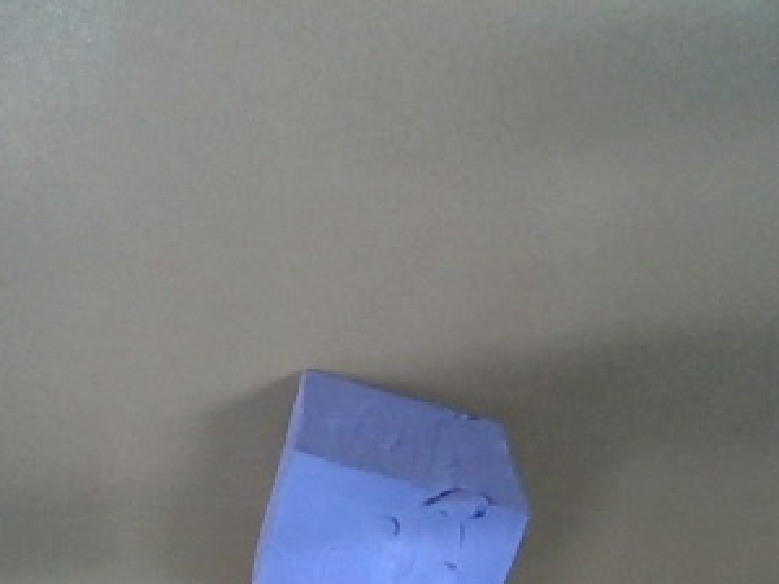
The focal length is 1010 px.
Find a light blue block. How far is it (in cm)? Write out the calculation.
Location: (398, 510)
Edges: (270, 503), (509, 565)
Span in the image = √((509 - 270)² + (565 - 503)²) = 247 px
Real span ≈ 6.2 cm
Depth = focal length × real span / span in the image = 1010 × 6.2 / 247 = 25.4 cm
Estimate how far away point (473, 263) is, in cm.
28.8
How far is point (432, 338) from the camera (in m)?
0.297
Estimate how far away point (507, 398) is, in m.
0.303
